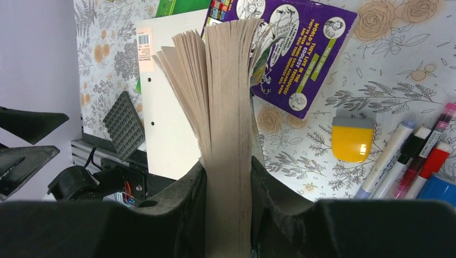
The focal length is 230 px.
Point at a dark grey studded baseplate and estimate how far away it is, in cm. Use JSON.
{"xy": [122, 122], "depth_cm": 55.4}
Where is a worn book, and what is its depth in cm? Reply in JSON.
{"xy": [303, 32], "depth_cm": 27.8}
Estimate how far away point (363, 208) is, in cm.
3.3
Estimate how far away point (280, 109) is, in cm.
33.5
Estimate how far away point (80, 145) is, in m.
0.733
